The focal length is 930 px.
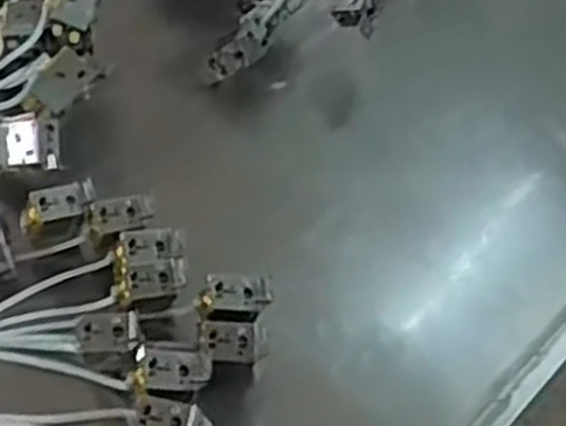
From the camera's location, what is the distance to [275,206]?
2.491ft

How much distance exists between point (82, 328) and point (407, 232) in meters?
0.270

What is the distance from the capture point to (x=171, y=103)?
0.796 m

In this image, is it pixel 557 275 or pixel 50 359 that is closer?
pixel 50 359

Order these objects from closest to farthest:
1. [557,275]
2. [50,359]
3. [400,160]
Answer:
[50,359] < [557,275] < [400,160]

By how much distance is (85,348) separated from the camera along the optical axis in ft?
1.778

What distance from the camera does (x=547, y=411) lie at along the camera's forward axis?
1491 millimetres

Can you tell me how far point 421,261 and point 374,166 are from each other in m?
0.087

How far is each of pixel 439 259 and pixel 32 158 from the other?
0.993ft

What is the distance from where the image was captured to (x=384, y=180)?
72.7 cm

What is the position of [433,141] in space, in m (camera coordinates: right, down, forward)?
(0.115, -0.055, 0.714)

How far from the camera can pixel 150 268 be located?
57.3cm

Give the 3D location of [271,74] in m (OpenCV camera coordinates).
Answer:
(-0.009, -0.117, 0.783)

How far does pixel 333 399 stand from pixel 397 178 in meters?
0.176

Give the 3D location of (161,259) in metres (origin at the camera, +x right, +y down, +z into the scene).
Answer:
(-0.075, 0.029, 0.578)

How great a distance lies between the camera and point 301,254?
743mm

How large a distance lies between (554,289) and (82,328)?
1.053 ft

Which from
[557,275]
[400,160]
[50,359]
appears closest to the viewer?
[50,359]

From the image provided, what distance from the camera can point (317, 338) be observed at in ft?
2.398

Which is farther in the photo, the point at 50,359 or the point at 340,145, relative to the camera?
the point at 340,145

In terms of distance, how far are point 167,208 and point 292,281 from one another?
0.121 m

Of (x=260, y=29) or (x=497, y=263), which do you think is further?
(x=260, y=29)

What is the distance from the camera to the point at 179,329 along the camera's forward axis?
2.036 ft
